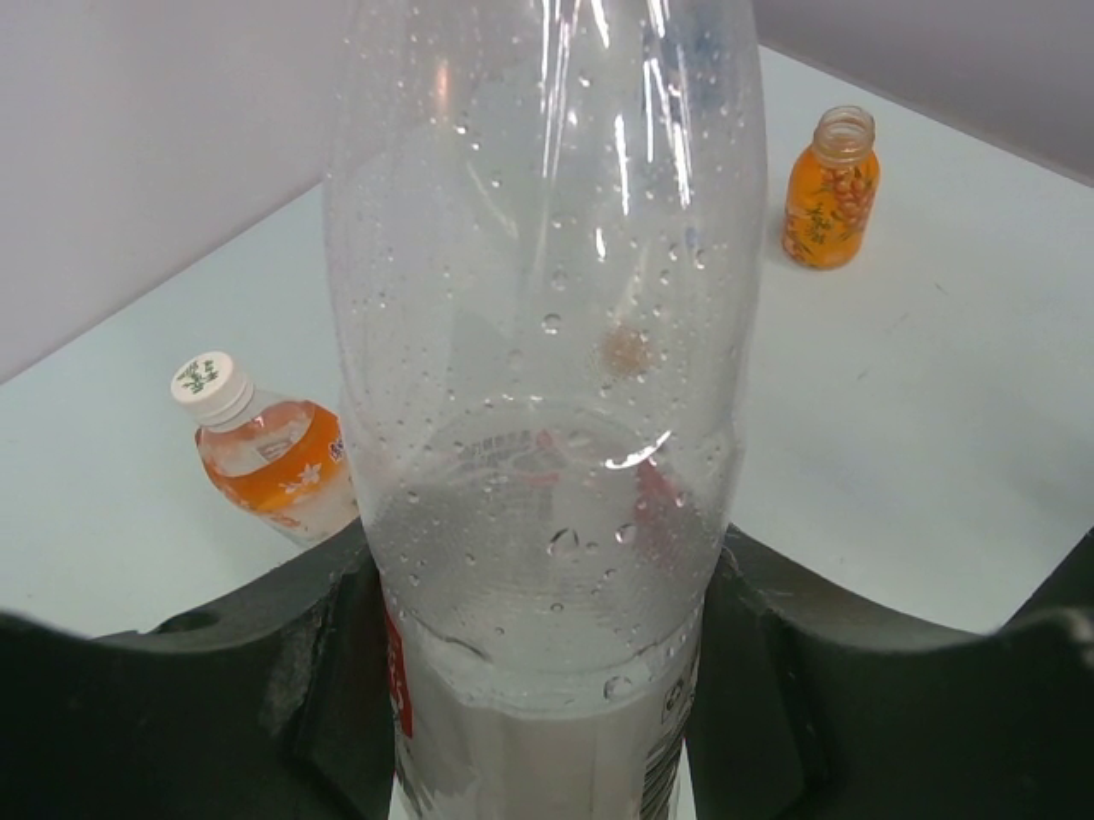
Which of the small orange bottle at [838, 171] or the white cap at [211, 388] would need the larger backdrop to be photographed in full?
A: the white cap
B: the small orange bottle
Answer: B
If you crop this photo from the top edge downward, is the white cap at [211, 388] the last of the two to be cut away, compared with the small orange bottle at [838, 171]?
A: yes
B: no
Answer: A
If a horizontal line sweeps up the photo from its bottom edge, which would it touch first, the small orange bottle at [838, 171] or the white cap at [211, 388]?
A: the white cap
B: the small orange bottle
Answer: A
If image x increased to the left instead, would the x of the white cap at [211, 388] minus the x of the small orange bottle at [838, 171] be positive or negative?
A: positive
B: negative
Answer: A
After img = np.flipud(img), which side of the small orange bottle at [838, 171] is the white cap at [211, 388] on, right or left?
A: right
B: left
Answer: B
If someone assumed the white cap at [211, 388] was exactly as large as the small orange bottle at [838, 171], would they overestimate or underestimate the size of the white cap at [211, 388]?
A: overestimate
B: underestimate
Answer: A
